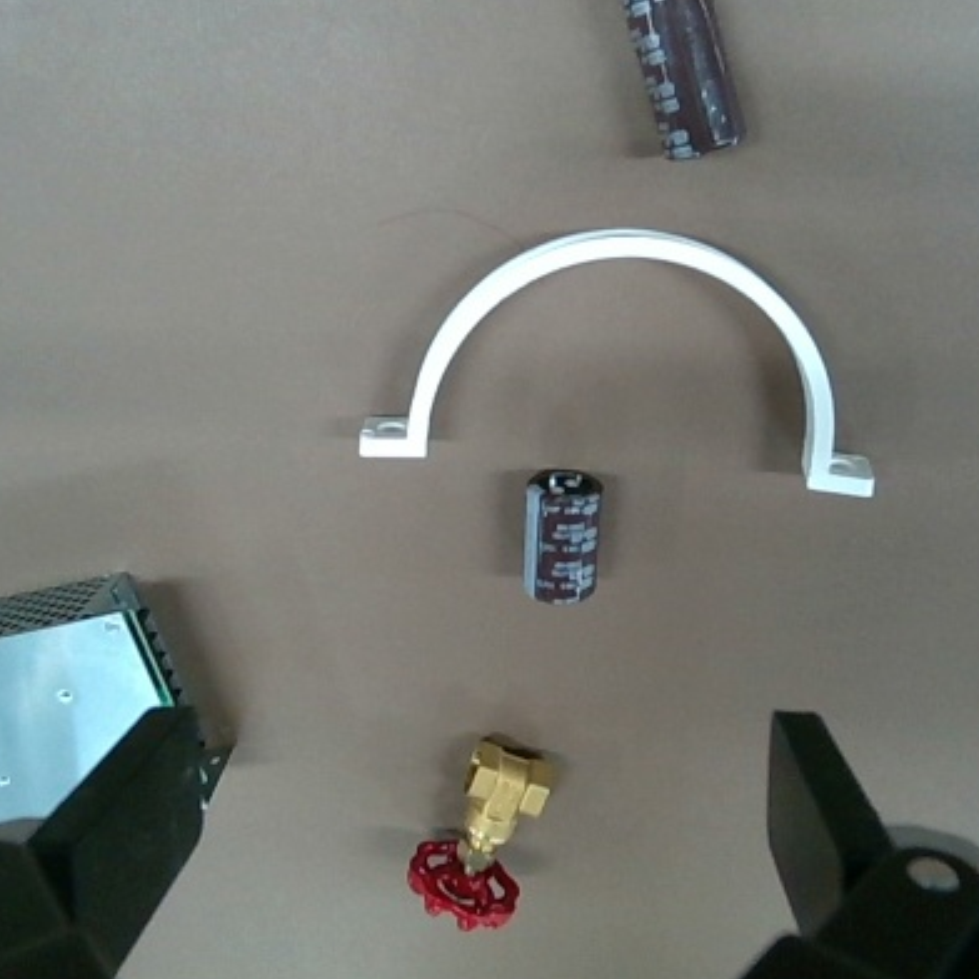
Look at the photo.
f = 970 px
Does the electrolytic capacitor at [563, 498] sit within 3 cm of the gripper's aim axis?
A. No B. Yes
B. Yes
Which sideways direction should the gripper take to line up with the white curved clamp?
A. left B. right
A. left
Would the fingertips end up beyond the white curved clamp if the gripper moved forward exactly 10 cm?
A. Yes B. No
B. No
